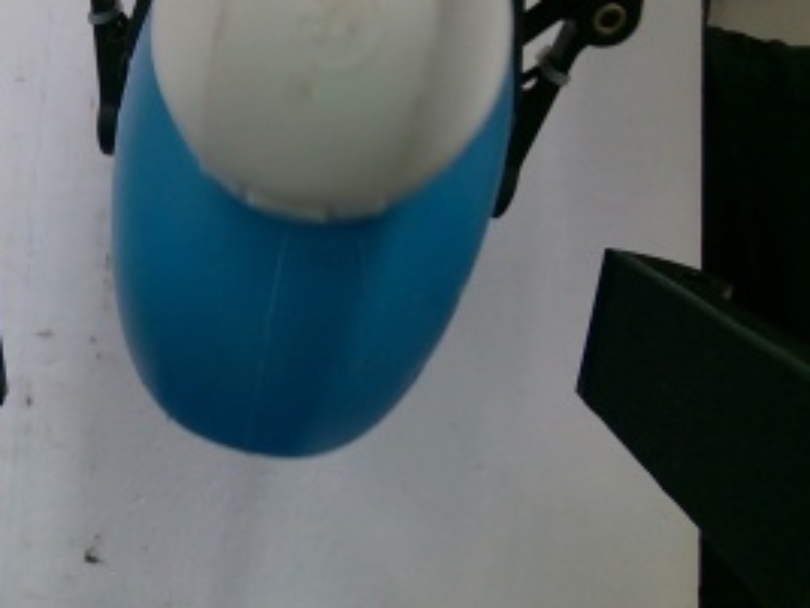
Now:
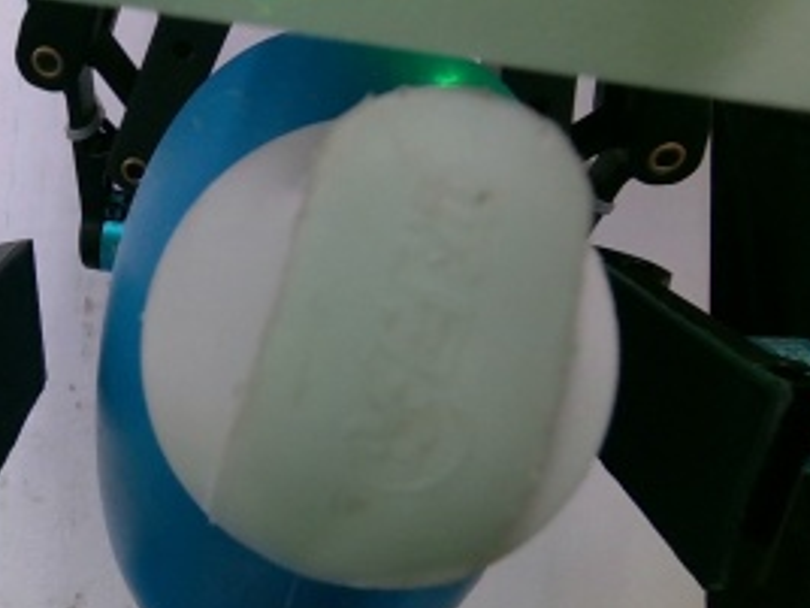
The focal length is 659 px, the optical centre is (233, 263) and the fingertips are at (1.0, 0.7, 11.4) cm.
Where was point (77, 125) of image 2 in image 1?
[97, 10]
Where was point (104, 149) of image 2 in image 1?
[120, 35]
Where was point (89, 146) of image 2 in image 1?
[107, 32]
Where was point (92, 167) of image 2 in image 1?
[111, 50]
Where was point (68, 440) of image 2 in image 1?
[88, 390]
